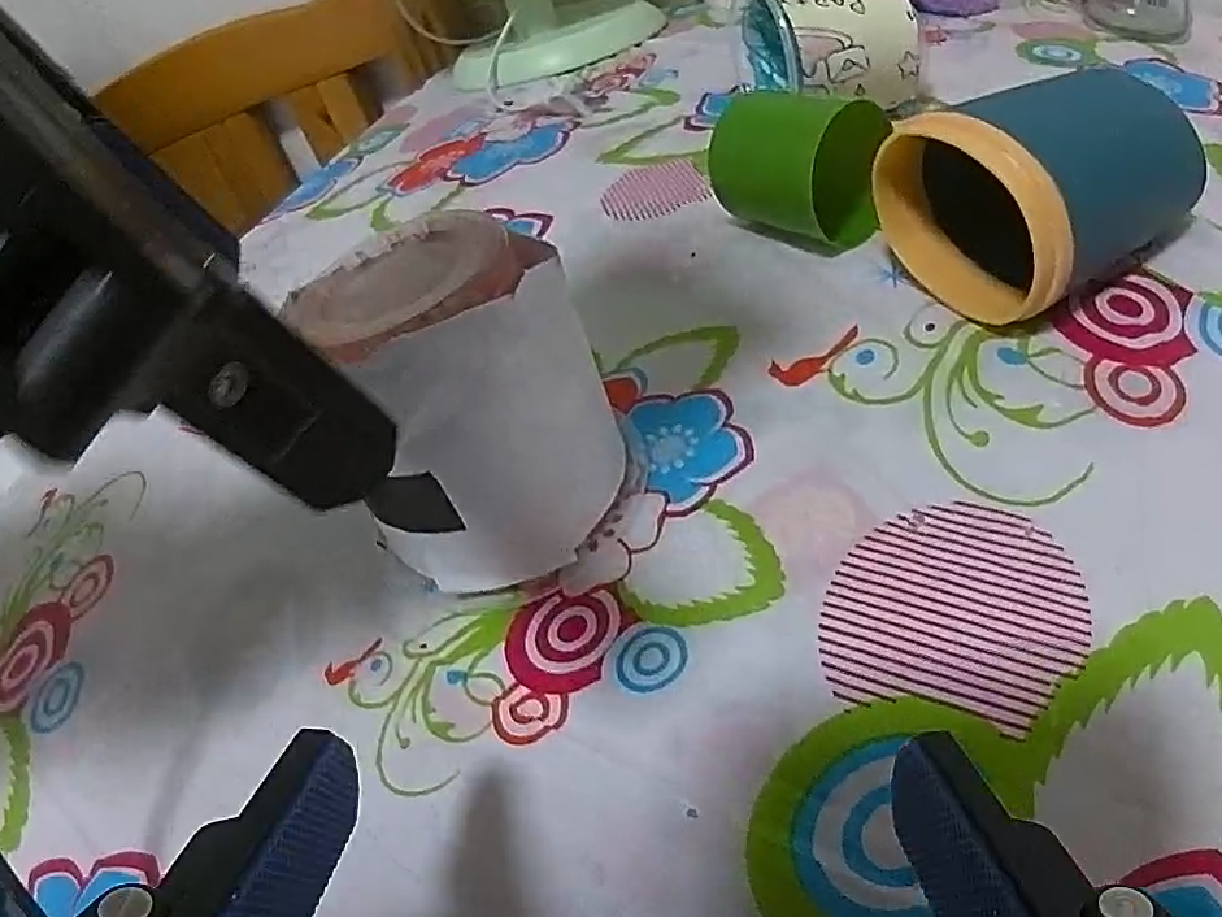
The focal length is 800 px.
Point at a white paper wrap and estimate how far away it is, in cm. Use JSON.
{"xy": [495, 399], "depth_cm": 15.7}
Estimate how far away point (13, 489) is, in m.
0.329
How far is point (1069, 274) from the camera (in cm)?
18.1
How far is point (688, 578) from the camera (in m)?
0.180
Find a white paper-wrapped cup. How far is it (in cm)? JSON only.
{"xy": [451, 317], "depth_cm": 14.5}
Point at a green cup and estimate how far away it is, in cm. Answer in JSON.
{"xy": [791, 164], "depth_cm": 22.8}
